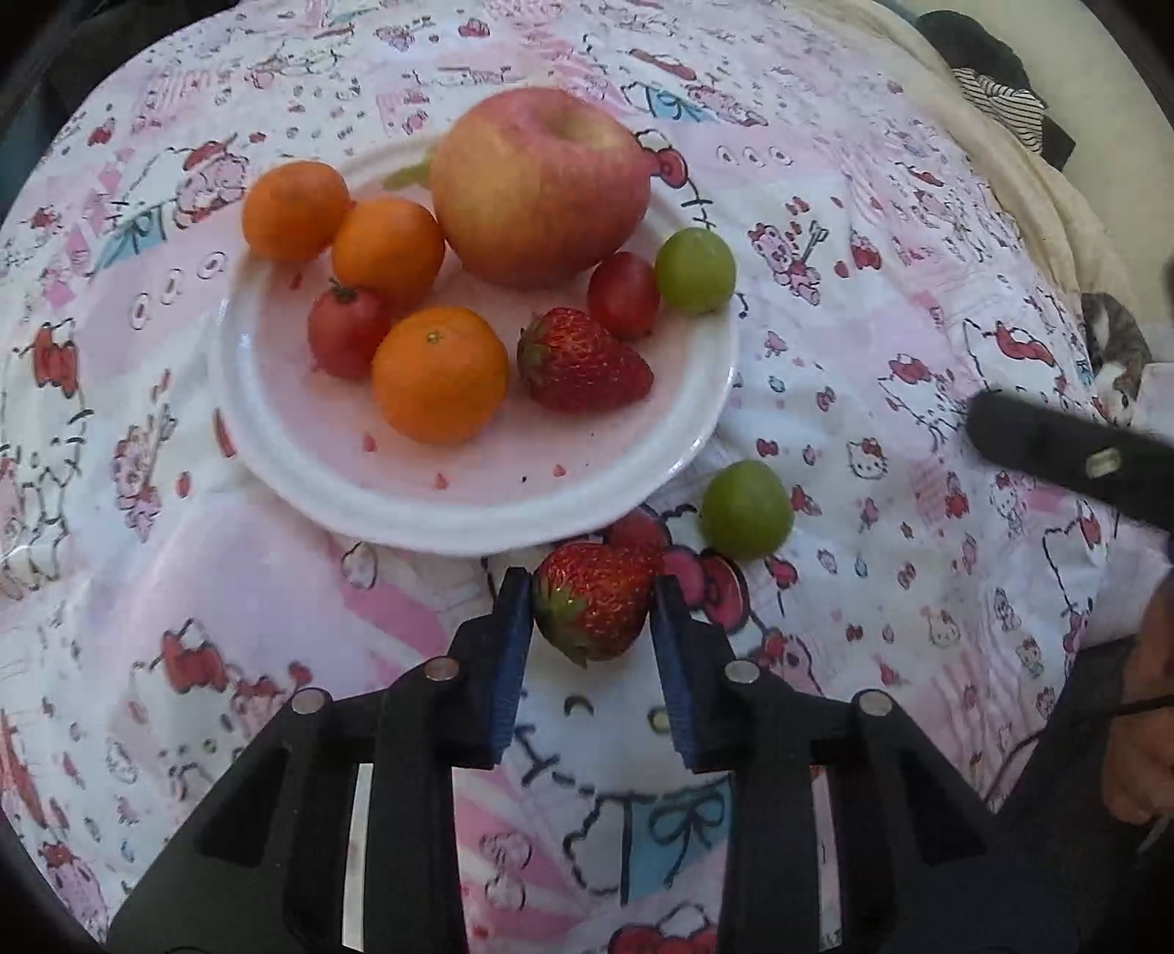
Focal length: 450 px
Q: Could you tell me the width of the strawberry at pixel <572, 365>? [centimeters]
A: Around 4.2cm, I'd say.
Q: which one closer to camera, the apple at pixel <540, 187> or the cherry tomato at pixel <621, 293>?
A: the apple
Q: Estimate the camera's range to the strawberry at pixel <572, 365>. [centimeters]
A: Maybe 13.7cm.
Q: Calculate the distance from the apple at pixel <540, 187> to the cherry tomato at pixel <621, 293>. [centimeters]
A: roughly 5.2cm
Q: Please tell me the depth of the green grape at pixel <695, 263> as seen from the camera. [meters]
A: 0.146m from the camera.
